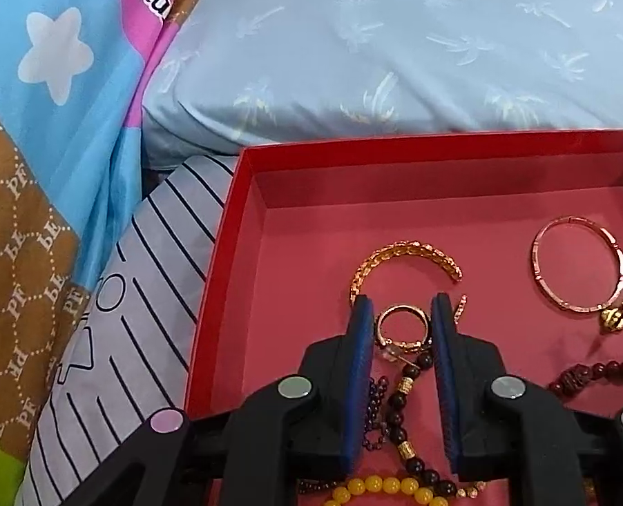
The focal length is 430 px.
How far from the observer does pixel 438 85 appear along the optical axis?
9.39 inches

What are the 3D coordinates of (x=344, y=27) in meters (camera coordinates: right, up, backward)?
(0.020, 0.173, -0.296)

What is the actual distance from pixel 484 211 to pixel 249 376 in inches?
6.10

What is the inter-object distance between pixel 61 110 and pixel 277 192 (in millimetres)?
154

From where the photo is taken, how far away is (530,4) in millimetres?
294

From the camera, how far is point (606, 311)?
0.174m

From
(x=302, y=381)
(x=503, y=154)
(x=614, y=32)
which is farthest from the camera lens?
(x=614, y=32)

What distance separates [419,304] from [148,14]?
0.311 metres

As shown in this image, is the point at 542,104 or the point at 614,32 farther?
the point at 614,32

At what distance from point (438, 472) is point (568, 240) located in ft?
0.466

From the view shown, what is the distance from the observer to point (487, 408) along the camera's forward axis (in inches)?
2.94

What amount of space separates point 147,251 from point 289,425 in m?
0.210

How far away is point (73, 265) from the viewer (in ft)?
0.806

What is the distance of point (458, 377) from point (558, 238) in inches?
6.51

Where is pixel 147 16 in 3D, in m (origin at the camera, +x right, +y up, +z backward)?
(-0.148, 0.187, -0.299)

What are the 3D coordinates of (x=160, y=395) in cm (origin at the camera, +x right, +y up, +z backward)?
(-8.0, -7.4, -20.2)

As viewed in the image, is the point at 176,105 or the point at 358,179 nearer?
the point at 358,179

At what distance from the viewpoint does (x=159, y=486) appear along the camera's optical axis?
60 millimetres

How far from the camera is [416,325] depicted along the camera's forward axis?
0.197 metres

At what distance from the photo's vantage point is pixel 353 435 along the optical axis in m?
0.076

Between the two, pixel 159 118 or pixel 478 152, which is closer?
pixel 478 152

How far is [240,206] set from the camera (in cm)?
21.5

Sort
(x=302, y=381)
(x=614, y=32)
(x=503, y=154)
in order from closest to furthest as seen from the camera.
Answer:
(x=302, y=381) → (x=503, y=154) → (x=614, y=32)
